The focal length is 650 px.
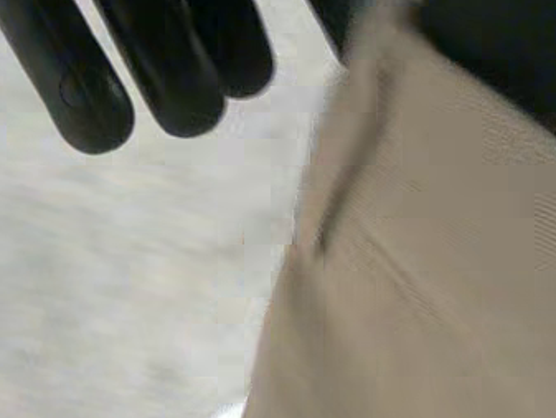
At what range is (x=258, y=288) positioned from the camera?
0.741 metres

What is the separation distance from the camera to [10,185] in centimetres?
59.7

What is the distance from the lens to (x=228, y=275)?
0.722m

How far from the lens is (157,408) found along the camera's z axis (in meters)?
0.660

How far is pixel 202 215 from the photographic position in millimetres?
710

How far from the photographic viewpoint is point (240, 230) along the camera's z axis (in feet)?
2.415

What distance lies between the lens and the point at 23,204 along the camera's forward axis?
60.2 centimetres

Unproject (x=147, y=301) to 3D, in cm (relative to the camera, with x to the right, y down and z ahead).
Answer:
(-13.1, 9.2, 66.4)

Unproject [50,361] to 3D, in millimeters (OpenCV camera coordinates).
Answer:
(-208, 138, 605)

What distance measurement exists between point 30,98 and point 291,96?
12.43 inches

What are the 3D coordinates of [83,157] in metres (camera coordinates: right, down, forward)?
(-0.193, -0.051, 0.638)

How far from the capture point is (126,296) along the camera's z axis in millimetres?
652

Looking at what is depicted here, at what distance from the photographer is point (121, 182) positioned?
65.9cm
